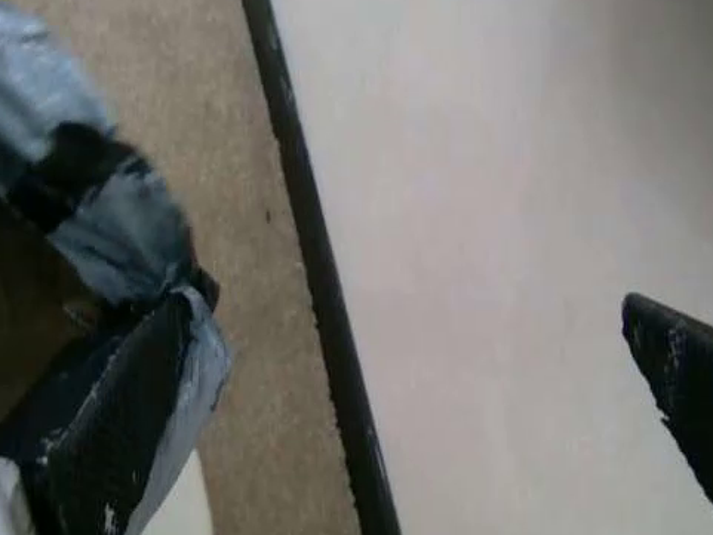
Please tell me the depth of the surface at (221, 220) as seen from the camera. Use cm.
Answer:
50.6
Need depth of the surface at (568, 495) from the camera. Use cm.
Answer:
26.7
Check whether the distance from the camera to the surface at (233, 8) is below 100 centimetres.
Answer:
Yes
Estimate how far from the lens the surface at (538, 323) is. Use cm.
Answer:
28.3
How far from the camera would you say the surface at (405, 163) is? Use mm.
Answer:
388
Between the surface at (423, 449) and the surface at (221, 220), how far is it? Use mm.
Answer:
274
